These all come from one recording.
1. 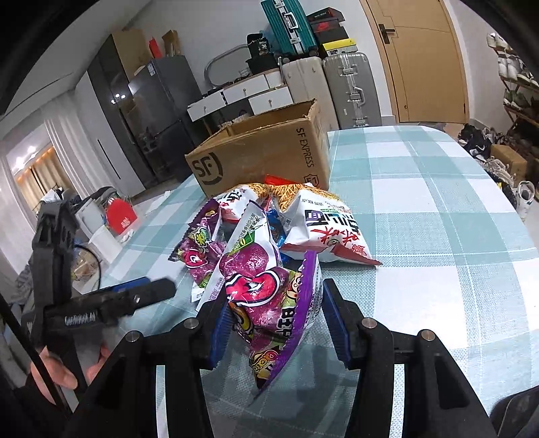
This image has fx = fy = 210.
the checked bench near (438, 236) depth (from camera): 16.7 cm
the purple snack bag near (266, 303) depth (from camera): 10.4 cm
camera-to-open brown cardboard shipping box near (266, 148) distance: 25.8 cm
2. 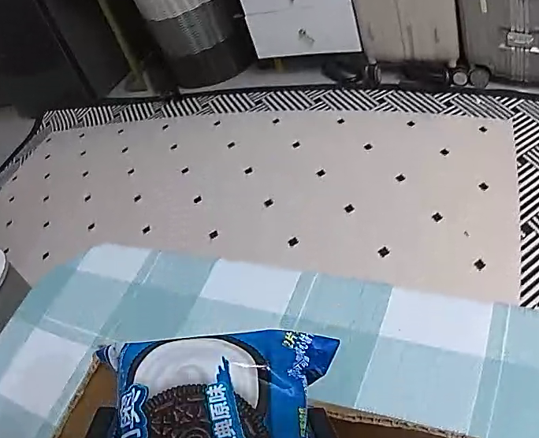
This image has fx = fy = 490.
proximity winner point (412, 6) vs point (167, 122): point (412, 6)
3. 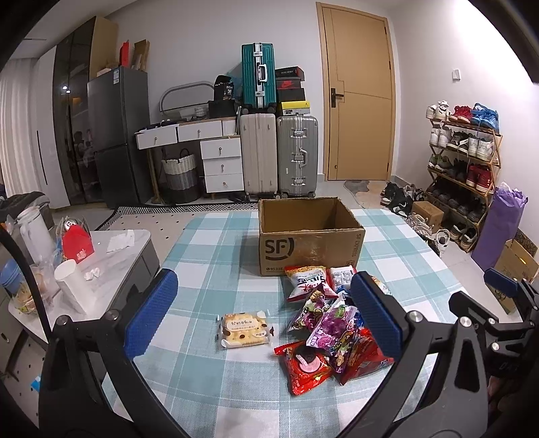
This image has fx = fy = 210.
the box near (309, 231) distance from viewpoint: 41.6 cm
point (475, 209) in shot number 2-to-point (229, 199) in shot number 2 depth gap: 24.6 cm
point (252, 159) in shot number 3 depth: 191.3 cm
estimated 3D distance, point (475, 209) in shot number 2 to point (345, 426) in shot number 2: 101.3 cm
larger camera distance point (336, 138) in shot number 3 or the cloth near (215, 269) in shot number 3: point (336, 138) in shot number 3
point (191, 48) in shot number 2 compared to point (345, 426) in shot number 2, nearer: point (345, 426) in shot number 2
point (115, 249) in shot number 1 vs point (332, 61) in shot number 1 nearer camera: point (115, 249) in shot number 1
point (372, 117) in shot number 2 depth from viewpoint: 143.8 cm
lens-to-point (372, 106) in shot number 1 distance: 129.1 cm
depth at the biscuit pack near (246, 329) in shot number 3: 31.9 cm
